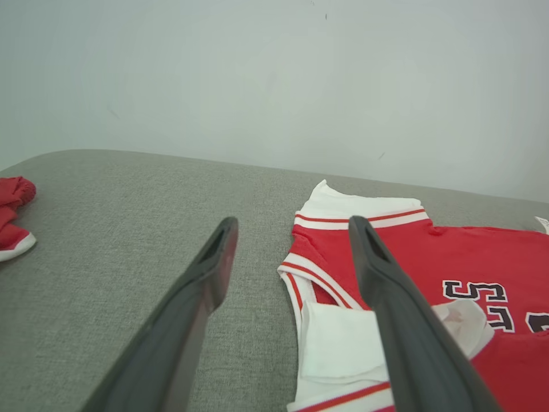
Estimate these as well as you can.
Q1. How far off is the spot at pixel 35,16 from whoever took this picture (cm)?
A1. 49.6 centimetres.

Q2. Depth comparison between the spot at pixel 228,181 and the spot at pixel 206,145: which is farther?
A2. The spot at pixel 206,145.

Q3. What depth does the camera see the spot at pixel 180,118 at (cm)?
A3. 57.6 centimetres.

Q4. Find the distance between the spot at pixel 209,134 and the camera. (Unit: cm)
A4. 59.0 centimetres.

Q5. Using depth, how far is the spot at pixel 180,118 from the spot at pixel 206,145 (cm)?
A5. 7.1 centimetres.

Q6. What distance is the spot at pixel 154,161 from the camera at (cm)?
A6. 42.4 centimetres.

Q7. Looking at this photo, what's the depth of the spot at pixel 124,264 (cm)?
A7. 22.4 centimetres.

